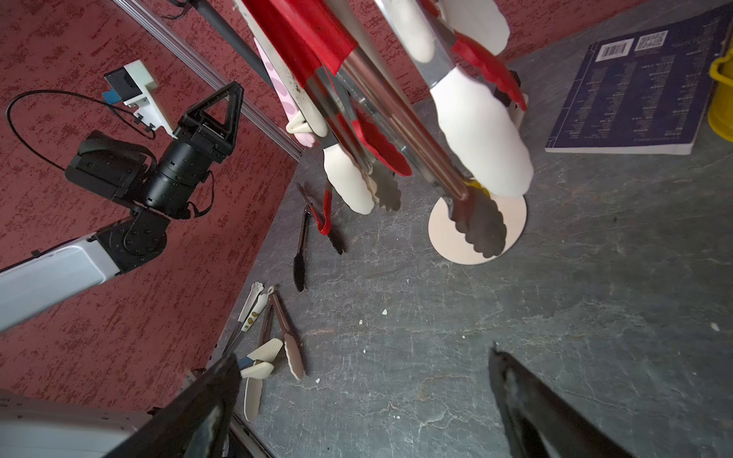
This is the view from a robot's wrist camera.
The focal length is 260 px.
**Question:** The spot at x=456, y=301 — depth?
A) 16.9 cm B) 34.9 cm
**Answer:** B) 34.9 cm

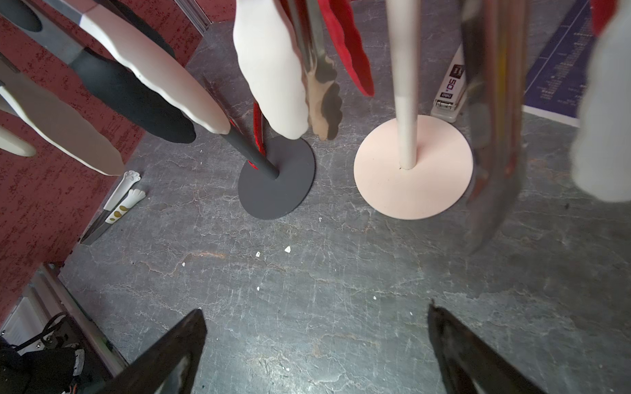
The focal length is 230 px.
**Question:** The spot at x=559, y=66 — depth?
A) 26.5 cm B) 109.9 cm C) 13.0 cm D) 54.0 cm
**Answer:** A) 26.5 cm

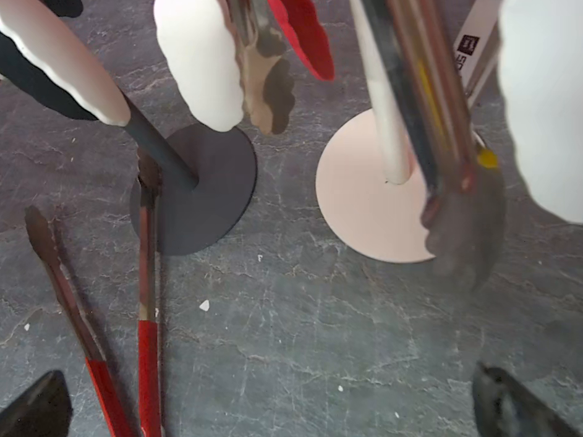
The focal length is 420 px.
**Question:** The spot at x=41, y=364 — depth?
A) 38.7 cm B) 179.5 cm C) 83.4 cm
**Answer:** A) 38.7 cm

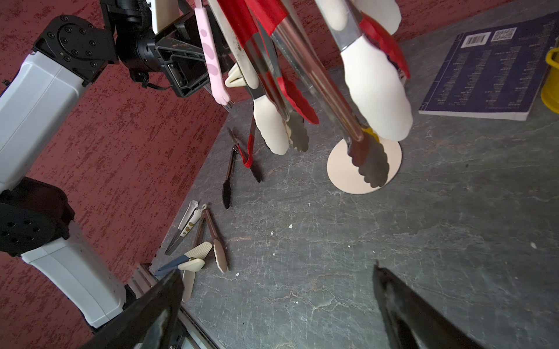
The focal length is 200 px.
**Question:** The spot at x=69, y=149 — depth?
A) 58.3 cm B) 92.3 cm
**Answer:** A) 58.3 cm

